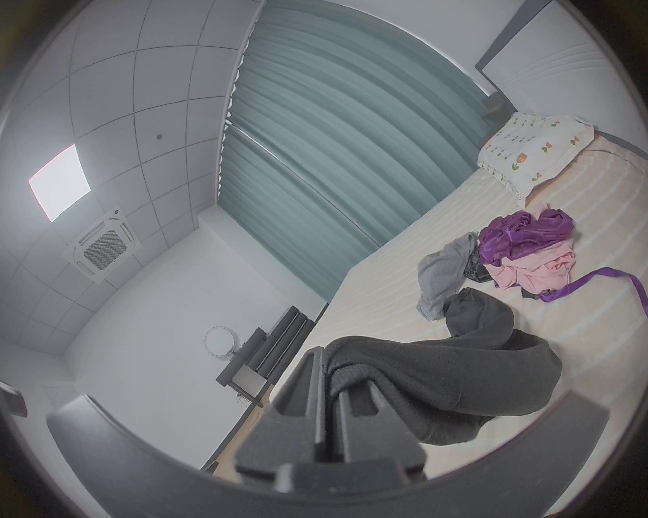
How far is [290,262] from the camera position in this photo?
296.6 centimetres

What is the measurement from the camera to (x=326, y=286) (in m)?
2.883

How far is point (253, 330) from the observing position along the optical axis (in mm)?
2696

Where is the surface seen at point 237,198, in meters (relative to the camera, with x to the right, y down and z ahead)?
(-1.400, -0.998, 2.603)

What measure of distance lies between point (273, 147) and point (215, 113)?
3.178 ft

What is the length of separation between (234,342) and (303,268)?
166.1cm

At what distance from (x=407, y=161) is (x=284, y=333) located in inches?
108.82

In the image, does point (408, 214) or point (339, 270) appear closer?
point (408, 214)

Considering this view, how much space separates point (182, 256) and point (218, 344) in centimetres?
169.0

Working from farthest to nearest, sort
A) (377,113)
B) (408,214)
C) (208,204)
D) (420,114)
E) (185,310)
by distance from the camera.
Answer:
1. (208,204)
2. (185,310)
3. (408,214)
4. (377,113)
5. (420,114)

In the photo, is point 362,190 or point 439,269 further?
point 362,190

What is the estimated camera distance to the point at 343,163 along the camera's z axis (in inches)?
60.41

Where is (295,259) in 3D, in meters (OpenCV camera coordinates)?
(-0.455, 0.006, 2.840)

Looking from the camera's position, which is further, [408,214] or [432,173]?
[408,214]

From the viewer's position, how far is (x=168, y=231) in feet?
7.520

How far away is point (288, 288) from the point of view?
294.3cm

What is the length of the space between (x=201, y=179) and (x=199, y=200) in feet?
1.426

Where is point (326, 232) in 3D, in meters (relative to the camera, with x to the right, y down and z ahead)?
(0.036, -0.337, 2.174)

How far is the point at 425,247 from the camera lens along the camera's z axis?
0.842 meters

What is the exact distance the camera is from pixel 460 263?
0.460m

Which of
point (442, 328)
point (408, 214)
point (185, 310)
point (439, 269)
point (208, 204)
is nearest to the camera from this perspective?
point (442, 328)

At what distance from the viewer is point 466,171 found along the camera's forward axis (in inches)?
41.79

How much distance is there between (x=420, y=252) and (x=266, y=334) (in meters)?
2.641
